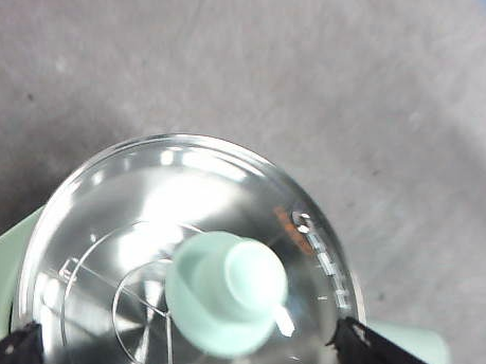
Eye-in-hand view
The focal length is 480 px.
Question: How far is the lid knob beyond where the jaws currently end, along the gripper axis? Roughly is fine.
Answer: Approx. 5 centimeters.

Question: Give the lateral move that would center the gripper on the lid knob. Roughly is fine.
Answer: 1 centimeter to the right.

